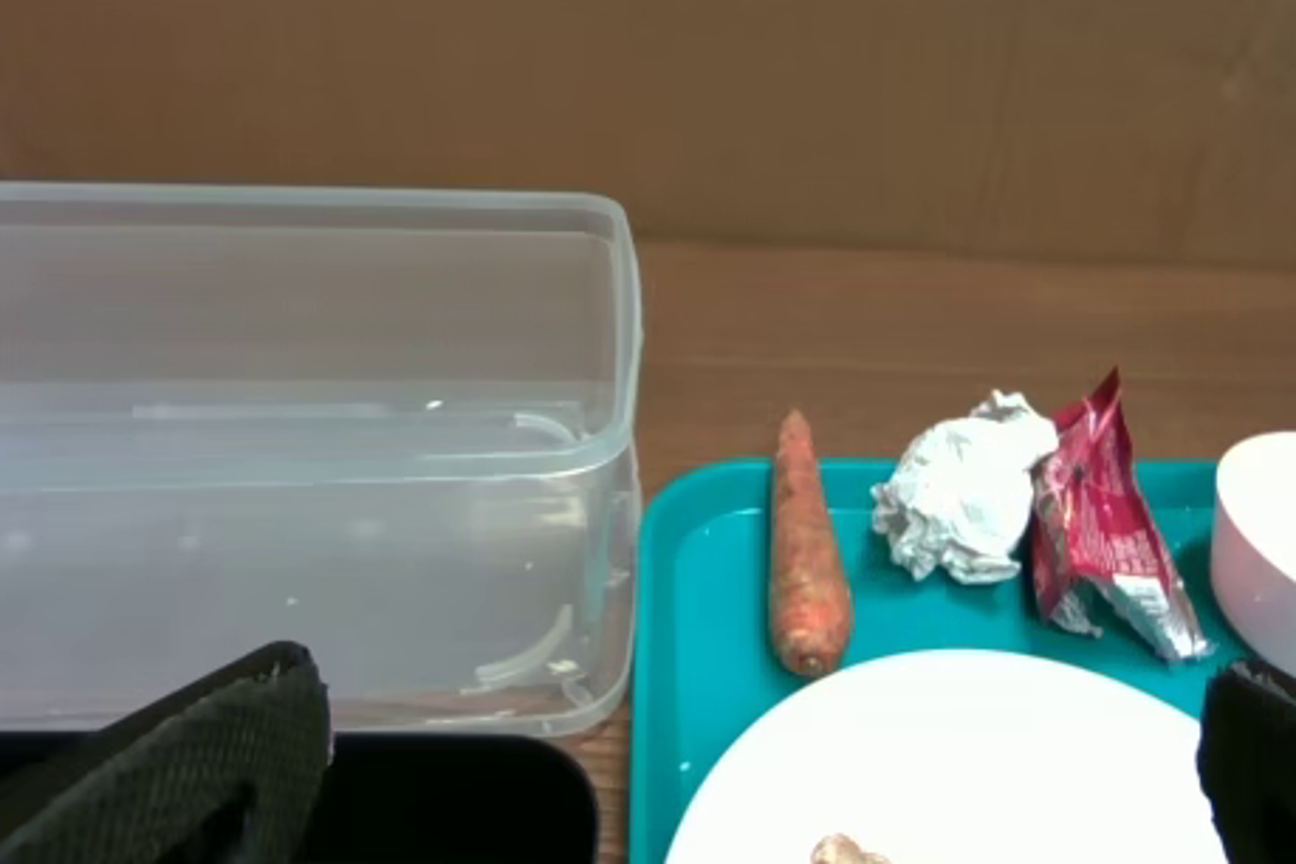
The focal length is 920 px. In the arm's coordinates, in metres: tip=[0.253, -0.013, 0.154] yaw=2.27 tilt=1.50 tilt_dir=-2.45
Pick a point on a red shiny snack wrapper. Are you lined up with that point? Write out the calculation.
Red shiny snack wrapper: at (1094, 549)
Going straight down, the gripper lands: below the image
Gap right in the image ≈ 0.132 m
Gap up in the image ≈ 0.192 m
Image right, in the arm's axes = (cos(yaw), sin(yaw)) = (cos(2.27), sin(2.27)) = (-0.644, 0.765)
Image up, in the arm's axes = (-sin(yaw), cos(yaw)) = (-0.765, -0.644)
Move = gap right × image right + gap up × image up = 0.132 × (-0.644, 0.765) + 0.192 × (-0.765, -0.644) = (-0.232, -0.023) m
Target = tip + move = (0.253, -0.013) + (-0.232, -0.023) = (0.021, -0.036) m
Length of the move = √((-0.232)² + (-0.023)²) = 0.233 m
Lined up (within 0.02 m)? 0.233 ≥ 0.02, so no
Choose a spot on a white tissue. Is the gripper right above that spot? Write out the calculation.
White tissue: at (950, 506)
Going straight down, the gripper lands: below the image
Gap right in the image ≈ 0.079 m
Gap up in the image ≈ 0.200 m
Image right, in the arm's axes = (cos(yaw), sin(yaw)) = (cos(2.27), sin(2.27)) = (-0.644, 0.765)
Image up, in the arm's axes = (-sin(yaw), cos(yaw)) = (-0.765, -0.644)
Move = gap right × image right + gap up × image up = 0.079 × (-0.644, 0.765) + 0.200 × (-0.765, -0.644) = (-0.204, -0.068) m
Target = tip + move = (0.253, -0.013) + (-0.204, -0.068) = (0.049, -0.081) m
Length of the move = √((-0.204)² + (-0.068)²) = 0.215 m
Lined up (within 0.02 m)? 0.215 ≥ 0.02, so no
